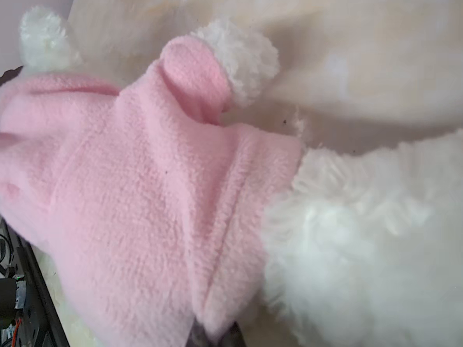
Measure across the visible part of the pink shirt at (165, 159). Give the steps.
Real size ≈ 10.2 cm
Opposite edges: (56, 264), (233, 95)
Apparent size = √((233 − 56)² + (264 − 95)²) = 245 px
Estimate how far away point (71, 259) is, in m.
0.103
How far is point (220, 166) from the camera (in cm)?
9.4
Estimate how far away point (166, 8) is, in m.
0.267
